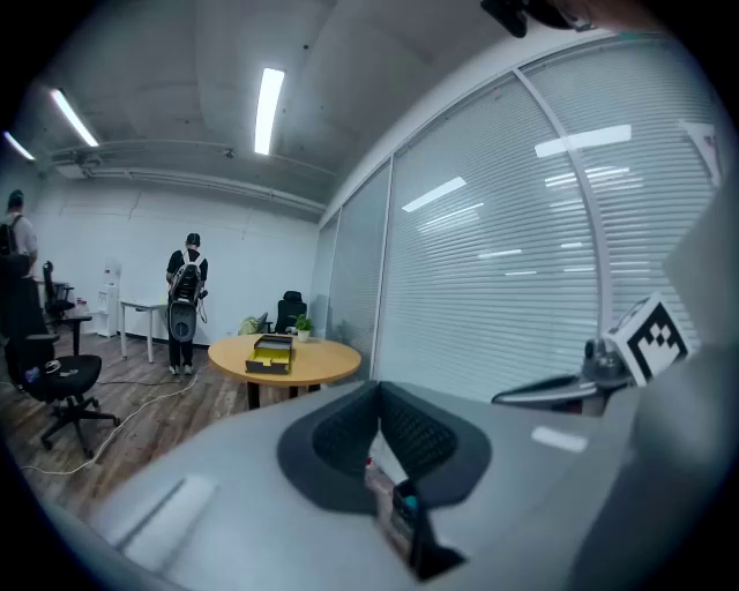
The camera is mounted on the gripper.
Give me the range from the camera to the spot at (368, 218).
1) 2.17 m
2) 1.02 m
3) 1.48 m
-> 3
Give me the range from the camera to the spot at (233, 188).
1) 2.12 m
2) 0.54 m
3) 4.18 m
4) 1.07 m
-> 1
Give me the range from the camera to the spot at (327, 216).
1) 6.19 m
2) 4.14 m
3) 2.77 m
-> 3
